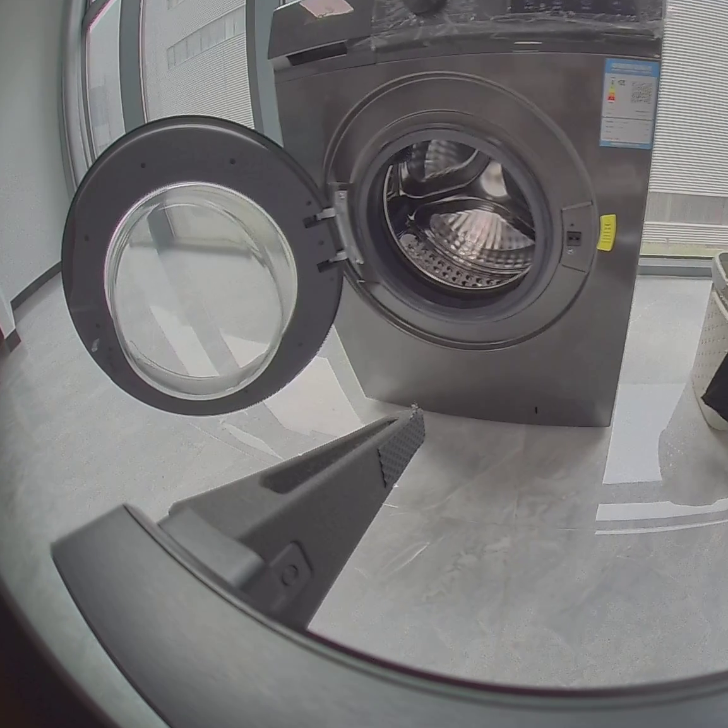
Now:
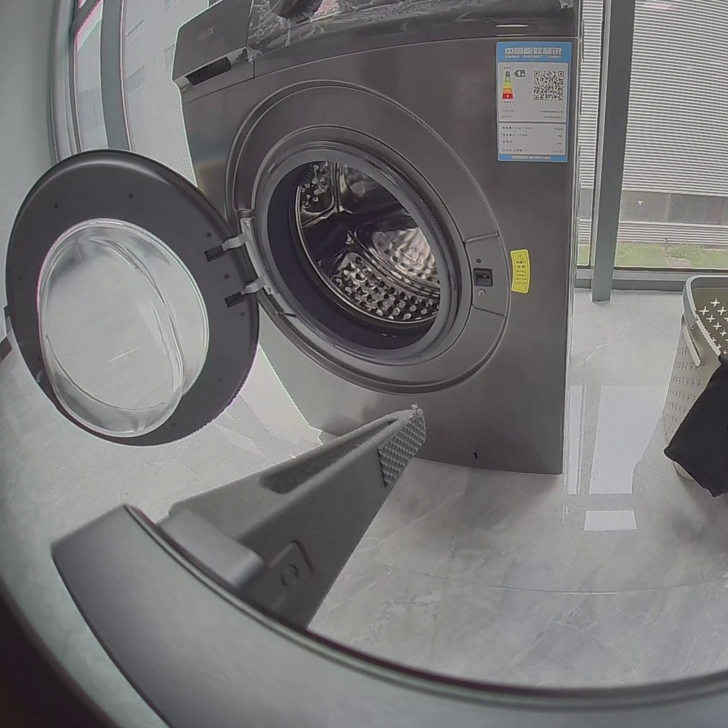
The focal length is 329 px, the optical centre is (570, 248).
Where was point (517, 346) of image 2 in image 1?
[593, 299]
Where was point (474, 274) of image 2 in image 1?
[566, 236]
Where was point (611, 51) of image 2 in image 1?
hidden
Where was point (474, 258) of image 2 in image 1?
[568, 223]
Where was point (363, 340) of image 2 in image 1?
[444, 303]
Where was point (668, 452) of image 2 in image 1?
[705, 399]
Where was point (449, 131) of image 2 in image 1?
[562, 121]
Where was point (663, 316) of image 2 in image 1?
[682, 298]
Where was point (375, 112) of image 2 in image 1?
[499, 102]
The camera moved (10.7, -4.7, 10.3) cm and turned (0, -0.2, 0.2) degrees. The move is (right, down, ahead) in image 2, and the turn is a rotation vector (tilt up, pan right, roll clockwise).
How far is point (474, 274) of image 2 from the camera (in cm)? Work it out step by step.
Same point in image 1: (566, 236)
Lens distortion: small
Corrected for the turn = (566, 236) rotated by (0, 0.2, -0.2) degrees = (567, 236)
Disparity in x = 567 - 474 = 93 px
Pixels from centre = 567 - 570 = -3 px
Depth = (focal length * move right - pixels from centre * move ahead) / disparity = (329 * 10.7 - (-3) * 10.3) / 93 = (3520.3 - (-30.9)) / 93 = 3551.2 / 93 = 38.2 cm
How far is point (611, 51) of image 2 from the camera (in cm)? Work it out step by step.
Same point in image 1: hidden, so can't triangulate
Depth by eye ~ 79.8 cm
